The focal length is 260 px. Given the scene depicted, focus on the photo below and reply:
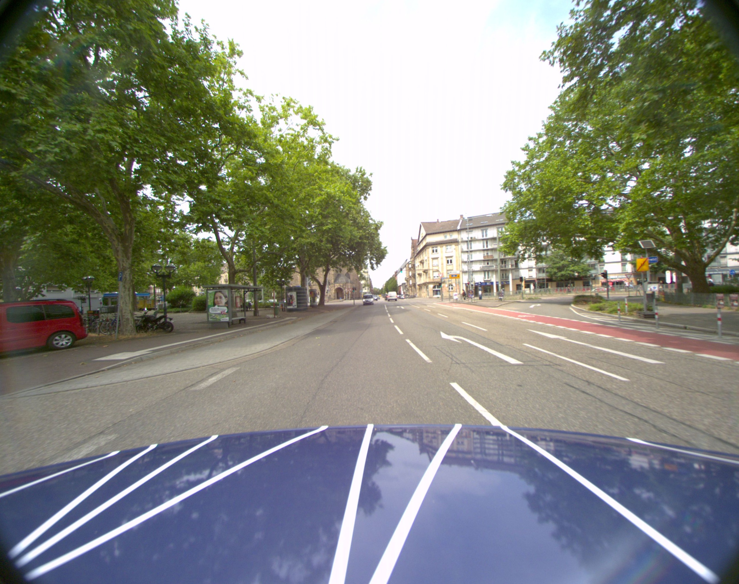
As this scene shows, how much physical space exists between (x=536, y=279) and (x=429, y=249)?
93.3 feet

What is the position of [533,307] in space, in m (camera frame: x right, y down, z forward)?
(13.66, 1.08, 21.86)

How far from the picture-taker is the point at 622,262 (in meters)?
59.9

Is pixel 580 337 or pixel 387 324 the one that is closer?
pixel 580 337

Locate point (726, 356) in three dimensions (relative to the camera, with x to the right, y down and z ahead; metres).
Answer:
(8.32, 1.45, 6.08)

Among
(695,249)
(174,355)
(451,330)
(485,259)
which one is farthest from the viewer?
(485,259)

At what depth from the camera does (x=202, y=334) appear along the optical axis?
13172 millimetres

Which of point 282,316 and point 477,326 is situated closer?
point 477,326

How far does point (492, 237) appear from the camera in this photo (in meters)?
67.7

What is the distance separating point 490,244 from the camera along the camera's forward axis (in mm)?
68356

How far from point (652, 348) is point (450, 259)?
67996 mm

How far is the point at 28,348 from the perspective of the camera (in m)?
8.48

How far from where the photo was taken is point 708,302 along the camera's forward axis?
1779 centimetres

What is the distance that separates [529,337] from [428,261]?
67.7 metres

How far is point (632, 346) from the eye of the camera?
730 centimetres

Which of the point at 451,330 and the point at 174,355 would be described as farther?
the point at 451,330

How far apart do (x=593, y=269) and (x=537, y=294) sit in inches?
1124

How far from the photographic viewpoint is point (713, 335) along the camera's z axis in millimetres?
8744

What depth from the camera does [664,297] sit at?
2161cm

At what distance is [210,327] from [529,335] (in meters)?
17.4

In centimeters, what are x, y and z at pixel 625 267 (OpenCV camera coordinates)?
(5862, -643, 5976)

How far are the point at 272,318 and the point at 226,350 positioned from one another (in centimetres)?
1239

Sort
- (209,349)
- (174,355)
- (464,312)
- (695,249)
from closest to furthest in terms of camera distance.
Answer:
(174,355)
(209,349)
(464,312)
(695,249)
